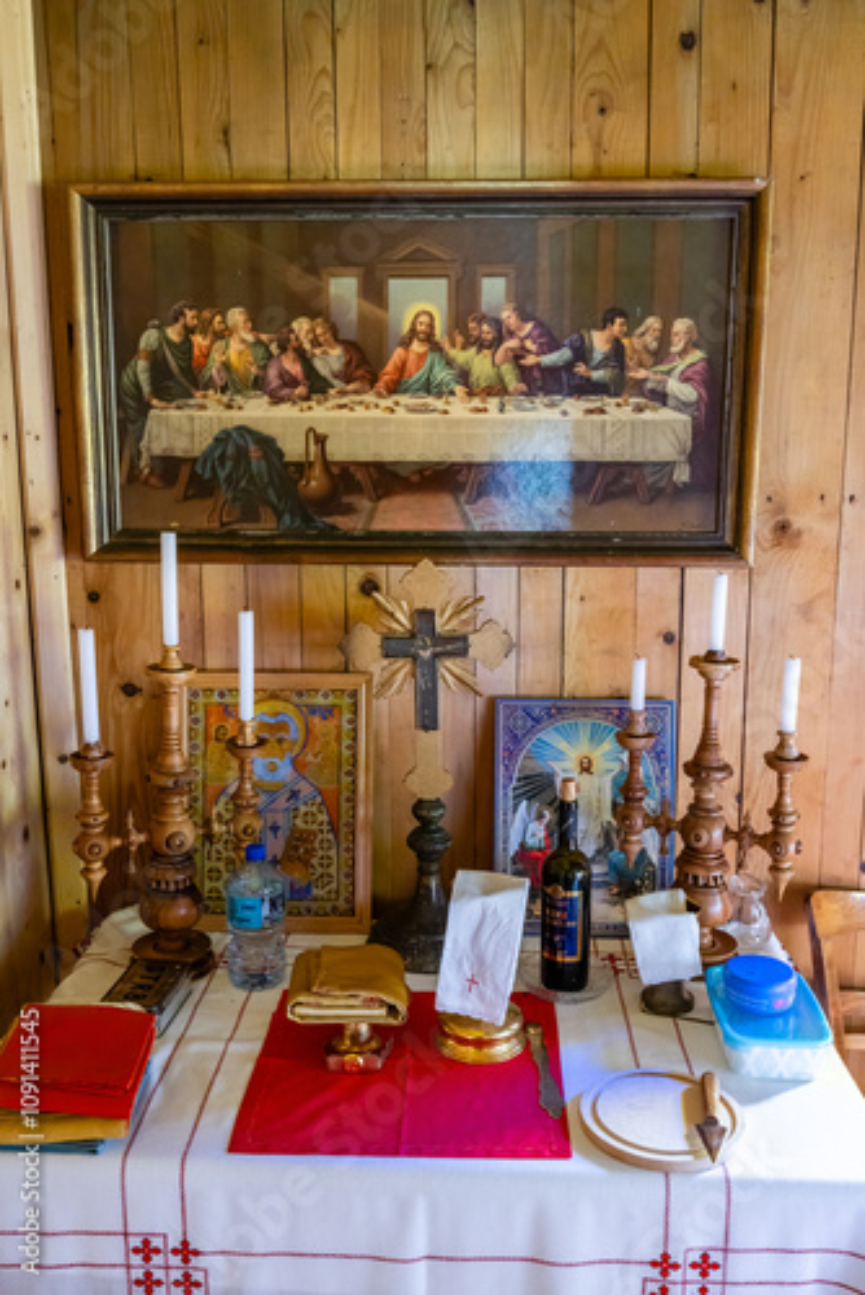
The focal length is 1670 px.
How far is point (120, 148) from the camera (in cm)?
247.4
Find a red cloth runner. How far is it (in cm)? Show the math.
Position in the image: (400, 1096)
Edge pixels: (244, 1096), (565, 1114)
Span in pixels = √((565 - 244)² + (1114 - 1096)²) = 322 px
Real span ≈ 40.7 cm
Depth = focal length · real span / span in pixels = 1670 · 40.7 / 322 = 211.1 cm
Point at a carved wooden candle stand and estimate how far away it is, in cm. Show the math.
Position in the image: (161, 832)
Edge pixels: (161, 959), (164, 648)
Span in pixels = √((164 - 161)² + (959 - 648)²) = 311 px
Real span ≈ 45.0 cm
Depth = focal length · real span / span in pixels = 1670 · 45.0 / 311 = 241.6 cm
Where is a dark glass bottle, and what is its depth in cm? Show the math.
Position in the image: (565, 902)
Edge pixels: (563, 990), (568, 778)
Span in pixels = √((568 - 563)² + (990 - 778)²) = 212 px
Real span ≈ 29.6 cm
Depth = focal length · real span / span in pixels = 1670 · 29.6 / 212 = 233.2 cm
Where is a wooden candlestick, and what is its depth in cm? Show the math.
Position in the image: (710, 814)
Edge pixels: (695, 656), (726, 959)
Span in pixels = √((726 - 695)² + (959 - 656)²) = 305 px
Real span ≈ 43.0 cm
Depth = focal length · real span / span in pixels = 1670 · 43.0 / 305 = 235.4 cm
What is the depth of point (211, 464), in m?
2.536
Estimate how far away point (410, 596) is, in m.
2.502
